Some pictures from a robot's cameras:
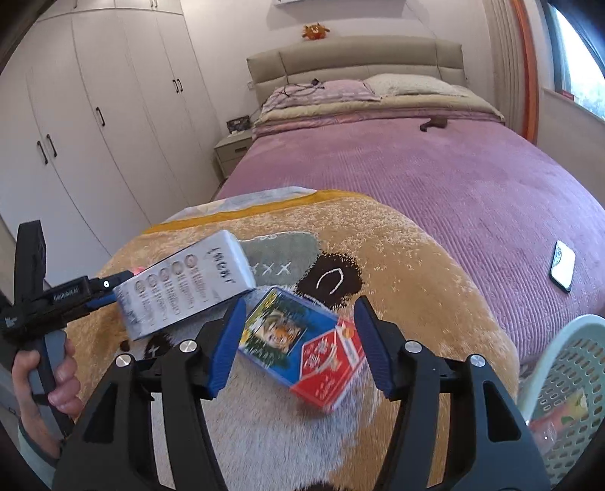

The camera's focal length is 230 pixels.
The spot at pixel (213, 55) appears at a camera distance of 151.0 centimetres.
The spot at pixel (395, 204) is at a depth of 56.4 centimetres.
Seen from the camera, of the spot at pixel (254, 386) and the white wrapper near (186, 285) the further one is the white wrapper near (186, 285).
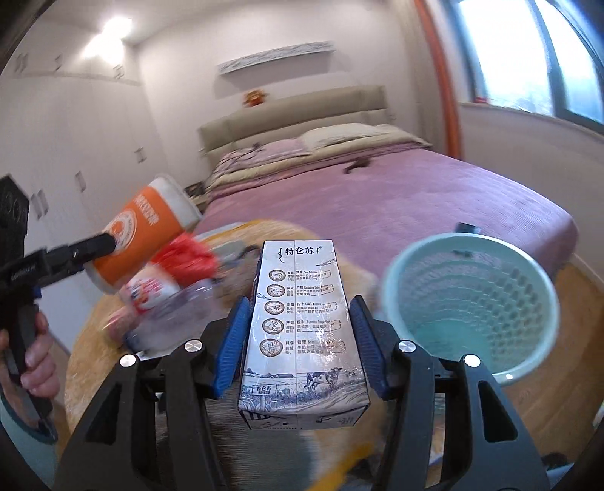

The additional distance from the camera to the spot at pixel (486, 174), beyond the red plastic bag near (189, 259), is 62.6 centimetres.
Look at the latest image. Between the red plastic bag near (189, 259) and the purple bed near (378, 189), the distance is 93.7 centimetres.
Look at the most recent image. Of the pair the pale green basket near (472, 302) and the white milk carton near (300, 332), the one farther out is the pale green basket.
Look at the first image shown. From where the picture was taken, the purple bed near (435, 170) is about 65.4 centimetres away.
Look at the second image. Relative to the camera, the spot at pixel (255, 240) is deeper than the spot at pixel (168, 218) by 25.8 centimetres.
